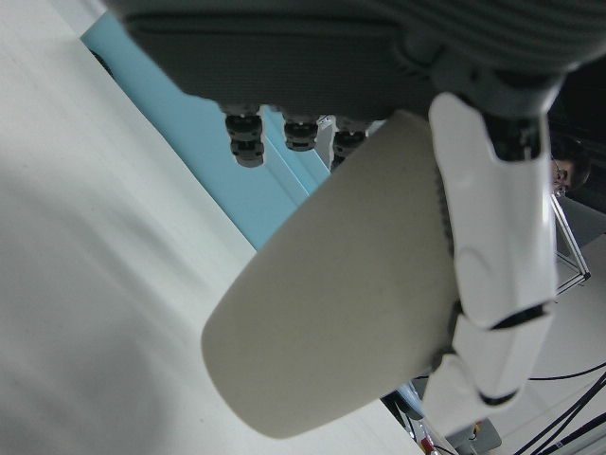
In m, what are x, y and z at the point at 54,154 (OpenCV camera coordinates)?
(-0.141, -0.040, 0.246)

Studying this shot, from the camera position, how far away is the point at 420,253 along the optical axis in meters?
0.10

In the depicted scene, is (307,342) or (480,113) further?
(307,342)

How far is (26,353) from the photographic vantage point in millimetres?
151

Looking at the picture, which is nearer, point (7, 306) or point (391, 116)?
point (391, 116)

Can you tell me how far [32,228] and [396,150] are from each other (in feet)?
0.55

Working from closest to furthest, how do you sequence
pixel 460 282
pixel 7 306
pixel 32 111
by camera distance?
pixel 460 282, pixel 7 306, pixel 32 111

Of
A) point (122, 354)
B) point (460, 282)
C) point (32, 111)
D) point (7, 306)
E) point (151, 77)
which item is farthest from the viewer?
point (151, 77)

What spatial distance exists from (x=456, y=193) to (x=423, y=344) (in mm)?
48

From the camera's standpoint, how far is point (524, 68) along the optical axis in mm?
63

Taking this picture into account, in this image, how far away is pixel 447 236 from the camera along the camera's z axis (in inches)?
3.91

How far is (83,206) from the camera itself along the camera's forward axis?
9.46 inches

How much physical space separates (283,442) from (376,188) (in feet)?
0.75

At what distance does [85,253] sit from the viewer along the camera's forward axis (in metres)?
0.21

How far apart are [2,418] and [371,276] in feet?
0.39

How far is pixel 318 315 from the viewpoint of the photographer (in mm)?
116

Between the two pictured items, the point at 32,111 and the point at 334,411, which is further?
the point at 32,111

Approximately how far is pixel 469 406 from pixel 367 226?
1.80 inches

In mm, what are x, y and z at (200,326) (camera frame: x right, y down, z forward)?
(-65, 63, 274)

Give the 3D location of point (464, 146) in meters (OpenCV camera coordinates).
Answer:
(0.027, -0.014, 0.075)

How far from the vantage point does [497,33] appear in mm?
59

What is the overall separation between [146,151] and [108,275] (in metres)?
0.19

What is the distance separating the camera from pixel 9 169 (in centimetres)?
20.3
